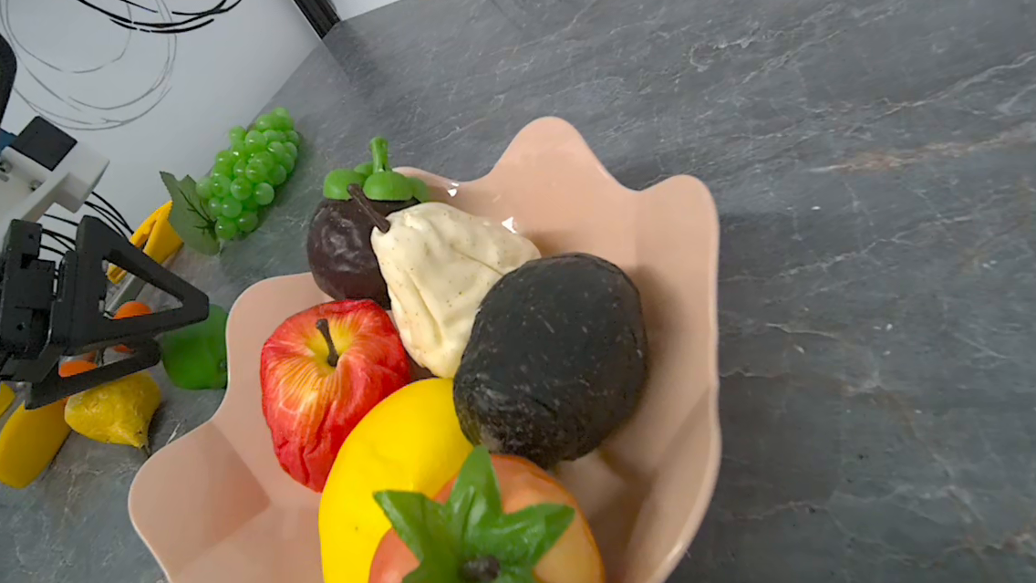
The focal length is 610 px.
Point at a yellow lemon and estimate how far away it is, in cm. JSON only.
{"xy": [407, 449], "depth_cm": 20.4}
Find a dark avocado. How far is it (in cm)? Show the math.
Position in the image: (553, 366)
Opposite edges: (473, 329), (643, 387)
Span in the image = sqrt((643 - 473)^2 + (387 - 329)^2) = 180 px
Physical span: about 5.5 cm
Depth = focal length * physical span / span in the image = 610 * 5.5 / 180 = 18.6 cm
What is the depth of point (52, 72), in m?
0.691
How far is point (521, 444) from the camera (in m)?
0.168
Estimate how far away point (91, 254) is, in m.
0.316
